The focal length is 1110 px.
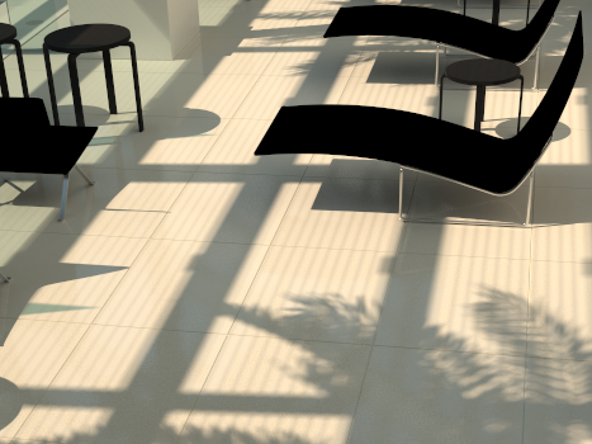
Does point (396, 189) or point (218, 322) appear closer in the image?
point (218, 322)

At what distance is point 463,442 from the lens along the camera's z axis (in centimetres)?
523

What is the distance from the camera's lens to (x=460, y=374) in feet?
18.9

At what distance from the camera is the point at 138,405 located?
18.3 feet

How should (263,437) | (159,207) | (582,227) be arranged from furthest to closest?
1. (159,207)
2. (582,227)
3. (263,437)

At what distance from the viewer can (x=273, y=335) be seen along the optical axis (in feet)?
20.3

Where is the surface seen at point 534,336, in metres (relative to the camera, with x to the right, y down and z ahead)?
(1.30, 0.63, 6.08)

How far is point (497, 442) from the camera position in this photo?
5.22m

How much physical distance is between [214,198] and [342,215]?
0.96m

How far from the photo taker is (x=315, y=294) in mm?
6594

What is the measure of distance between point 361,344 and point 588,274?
5.14ft

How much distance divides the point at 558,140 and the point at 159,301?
3666mm

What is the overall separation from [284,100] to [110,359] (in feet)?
13.8

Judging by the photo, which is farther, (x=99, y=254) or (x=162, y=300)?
(x=99, y=254)

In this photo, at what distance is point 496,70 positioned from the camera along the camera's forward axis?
28.2 ft

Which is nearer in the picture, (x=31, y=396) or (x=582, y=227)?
(x=31, y=396)

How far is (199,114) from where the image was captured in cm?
949

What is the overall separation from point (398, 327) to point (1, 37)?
178 inches

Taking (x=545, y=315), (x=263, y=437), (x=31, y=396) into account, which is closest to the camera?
(x=263, y=437)

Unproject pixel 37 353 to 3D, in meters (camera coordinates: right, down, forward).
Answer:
(-1.44, 0.73, 6.09)

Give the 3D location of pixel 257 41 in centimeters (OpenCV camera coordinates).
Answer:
(-39, -176, 1135)

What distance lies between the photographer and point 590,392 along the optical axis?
558 centimetres

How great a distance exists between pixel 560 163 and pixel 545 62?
7.70 ft
